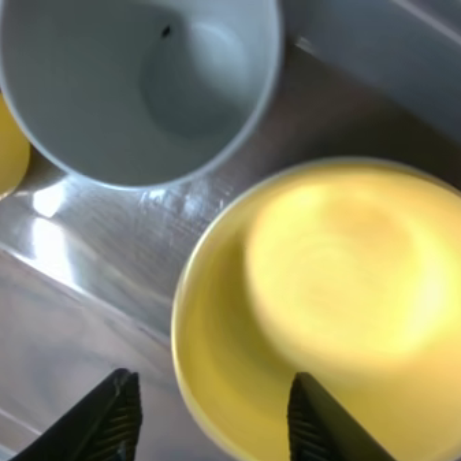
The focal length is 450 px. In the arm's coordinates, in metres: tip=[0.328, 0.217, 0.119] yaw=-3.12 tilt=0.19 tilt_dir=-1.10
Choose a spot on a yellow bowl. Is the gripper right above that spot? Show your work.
Yellow bowl: pixel (354, 281)
Going straight down, the gripper lands at: (229, 269)
Offset right in the image ≈ 0.055 m
Offset up in the image ≈ -0.007 m
Image right, in the arm's axes = (cos(yaw), sin(yaw)) = (cos(-3.12), sin(-3.12)) = (-1.000, -0.022)
Image up, in the arm's axes = (-sin(yaw), cos(yaw)) = (0.022, -1.000)
Move = offset right · image right + offset up · image up = 0.055 · (-1.000, -0.022) + (-0.007) · (0.022, -1.000) = (-0.055, 0.006) m
Target = tip + move = (0.328, 0.217) + (-0.055, 0.006) = (0.273, 0.223) m
Distance to move = √((-0.055)² + 0.006²) = 0.055 m
Lined up (within 0.02 m)? 0.055 ≥ 0.02, so no
